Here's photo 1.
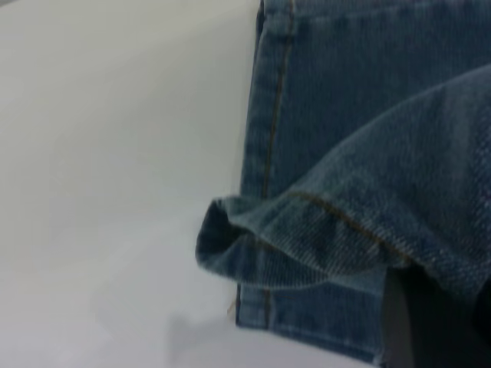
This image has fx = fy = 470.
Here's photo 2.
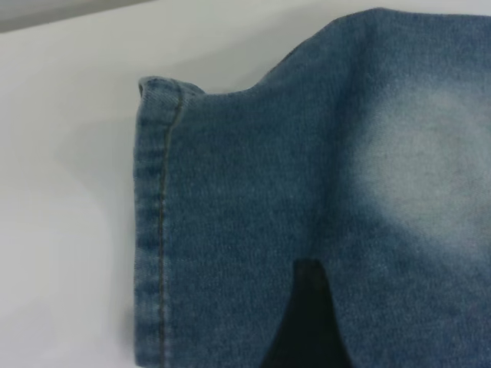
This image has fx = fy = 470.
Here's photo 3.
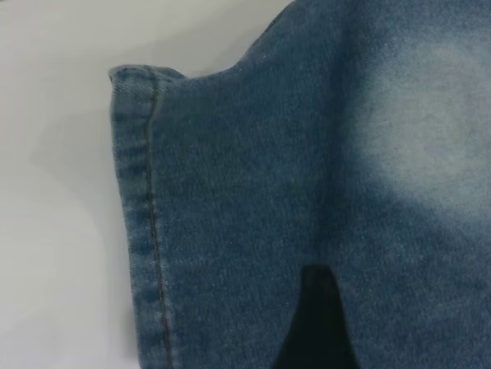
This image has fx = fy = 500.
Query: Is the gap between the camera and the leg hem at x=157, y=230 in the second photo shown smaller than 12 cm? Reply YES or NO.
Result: NO
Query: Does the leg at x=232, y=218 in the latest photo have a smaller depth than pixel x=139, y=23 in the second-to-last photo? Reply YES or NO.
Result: YES
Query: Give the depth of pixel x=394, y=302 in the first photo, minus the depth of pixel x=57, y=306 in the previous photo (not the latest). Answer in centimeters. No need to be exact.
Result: -14 cm
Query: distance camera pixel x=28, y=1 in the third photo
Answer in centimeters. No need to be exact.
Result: ~28 cm
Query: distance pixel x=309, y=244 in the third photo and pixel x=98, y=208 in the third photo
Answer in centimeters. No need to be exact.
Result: ~11 cm
